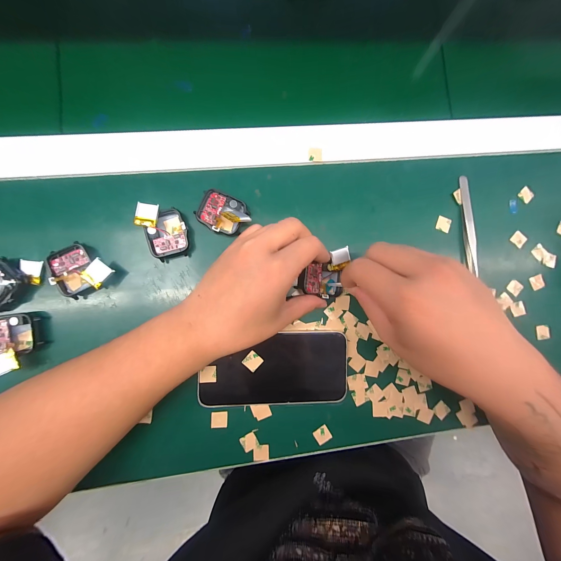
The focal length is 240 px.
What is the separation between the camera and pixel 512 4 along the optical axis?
866 mm

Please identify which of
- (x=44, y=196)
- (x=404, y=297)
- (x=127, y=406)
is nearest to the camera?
(x=404, y=297)

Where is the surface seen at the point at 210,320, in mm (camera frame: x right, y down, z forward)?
(-53, 30, 180)

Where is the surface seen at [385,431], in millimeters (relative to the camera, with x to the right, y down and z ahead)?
(110, 158, 250)

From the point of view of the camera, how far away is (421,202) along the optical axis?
0.264 meters

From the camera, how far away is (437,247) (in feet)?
0.865

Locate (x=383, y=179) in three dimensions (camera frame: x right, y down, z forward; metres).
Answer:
(0.112, -0.110, 0.260)

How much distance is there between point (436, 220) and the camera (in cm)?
26.2

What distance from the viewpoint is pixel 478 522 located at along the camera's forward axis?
965 millimetres

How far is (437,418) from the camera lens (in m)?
0.255

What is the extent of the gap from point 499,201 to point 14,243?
1.661ft

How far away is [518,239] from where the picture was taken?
0.884ft

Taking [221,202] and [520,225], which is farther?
[520,225]

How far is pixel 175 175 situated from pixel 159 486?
1389 mm

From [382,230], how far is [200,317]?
20.6 centimetres

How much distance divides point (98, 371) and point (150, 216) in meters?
0.134

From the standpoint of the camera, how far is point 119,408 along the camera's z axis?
0.173 meters

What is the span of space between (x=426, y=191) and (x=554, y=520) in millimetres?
336

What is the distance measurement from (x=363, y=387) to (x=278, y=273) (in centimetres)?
16.8

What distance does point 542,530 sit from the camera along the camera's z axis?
0.227m

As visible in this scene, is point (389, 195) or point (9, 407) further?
point (389, 195)

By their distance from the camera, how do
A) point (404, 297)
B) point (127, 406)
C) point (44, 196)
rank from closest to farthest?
point (404, 297) < point (127, 406) < point (44, 196)
